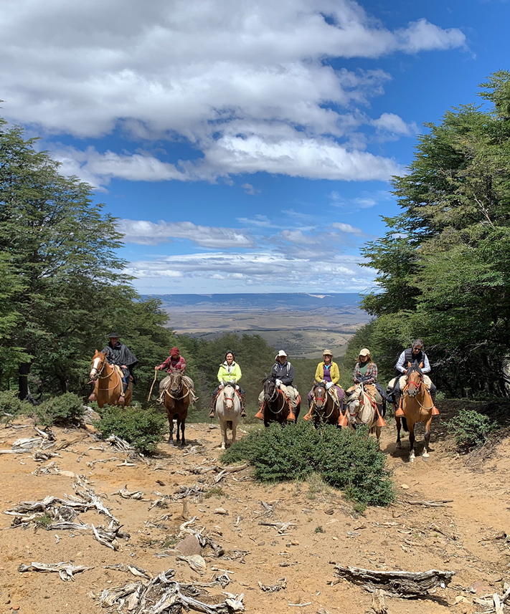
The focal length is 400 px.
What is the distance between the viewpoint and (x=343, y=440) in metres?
8.34

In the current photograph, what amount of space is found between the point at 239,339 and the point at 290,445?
56.1m

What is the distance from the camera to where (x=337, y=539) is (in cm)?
595

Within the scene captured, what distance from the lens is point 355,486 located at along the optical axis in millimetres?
7613

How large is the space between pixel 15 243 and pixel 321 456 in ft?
67.8

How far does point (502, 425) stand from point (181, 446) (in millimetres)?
9387

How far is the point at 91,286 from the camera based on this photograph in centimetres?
2509

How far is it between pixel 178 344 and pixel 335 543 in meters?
37.7

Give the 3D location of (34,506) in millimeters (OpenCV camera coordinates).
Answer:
(-3200, 2908, 5781)

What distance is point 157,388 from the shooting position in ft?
102

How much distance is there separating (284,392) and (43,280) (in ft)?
56.1

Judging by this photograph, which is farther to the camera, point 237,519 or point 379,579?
point 237,519

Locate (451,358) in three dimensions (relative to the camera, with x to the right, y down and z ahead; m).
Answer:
(7.87, 2.07, 15.93)

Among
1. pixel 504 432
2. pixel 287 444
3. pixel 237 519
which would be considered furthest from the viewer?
pixel 504 432

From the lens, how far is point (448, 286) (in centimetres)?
1172

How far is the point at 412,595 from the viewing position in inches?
187

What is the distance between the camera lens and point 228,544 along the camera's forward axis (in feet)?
19.0

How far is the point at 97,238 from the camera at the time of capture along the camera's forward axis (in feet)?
83.8

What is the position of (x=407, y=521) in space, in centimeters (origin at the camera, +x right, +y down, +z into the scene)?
(260, 368, 681)

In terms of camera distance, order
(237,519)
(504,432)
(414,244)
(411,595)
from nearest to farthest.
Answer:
1. (411,595)
2. (237,519)
3. (504,432)
4. (414,244)

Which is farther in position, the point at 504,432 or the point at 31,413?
the point at 31,413

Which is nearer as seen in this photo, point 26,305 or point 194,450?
point 194,450

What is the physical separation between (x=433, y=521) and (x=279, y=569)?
346 centimetres
